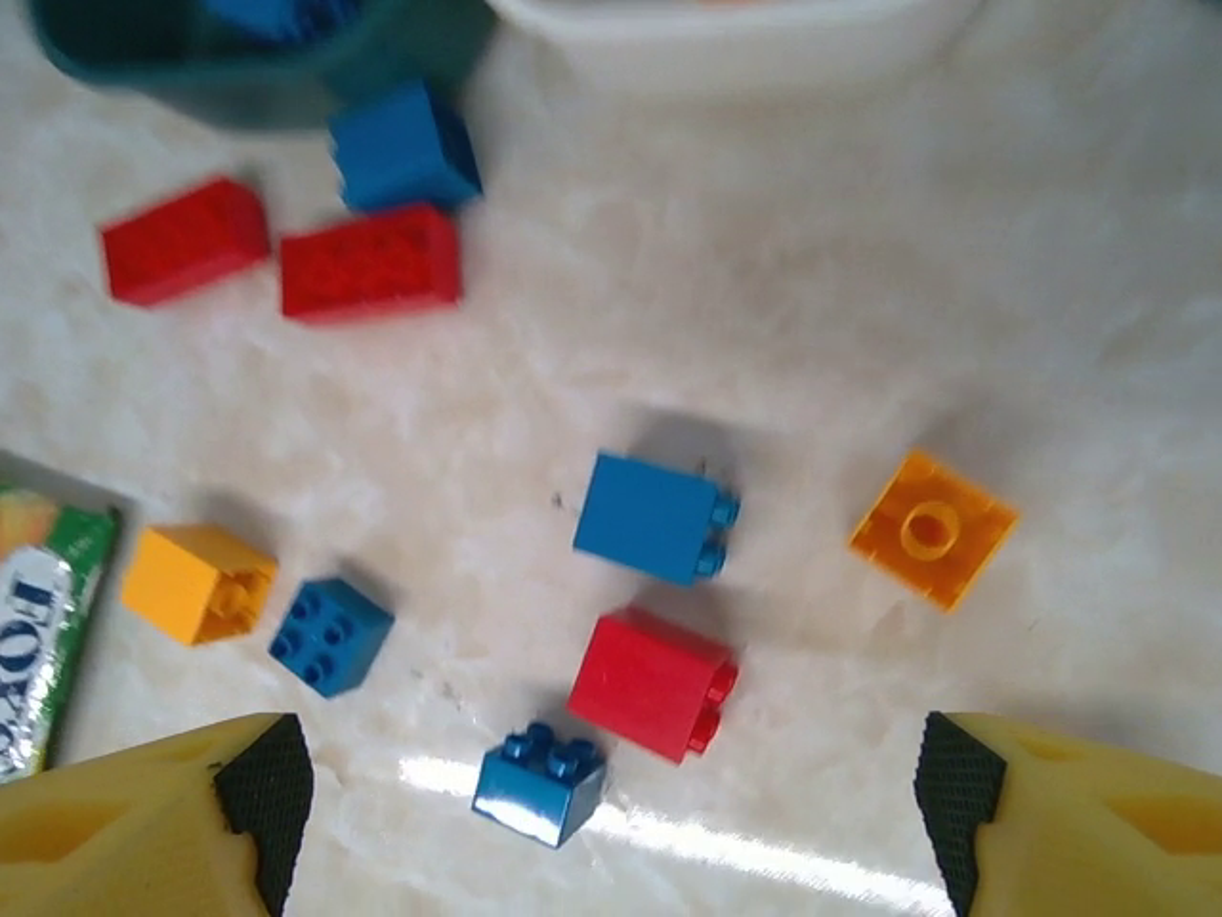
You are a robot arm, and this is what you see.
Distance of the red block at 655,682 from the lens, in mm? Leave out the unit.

220

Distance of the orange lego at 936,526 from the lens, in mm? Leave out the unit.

195

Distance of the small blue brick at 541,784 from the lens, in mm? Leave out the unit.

228

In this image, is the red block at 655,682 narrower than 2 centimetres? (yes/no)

no

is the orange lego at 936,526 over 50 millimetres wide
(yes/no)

no

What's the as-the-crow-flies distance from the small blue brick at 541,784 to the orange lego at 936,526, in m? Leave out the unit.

0.137

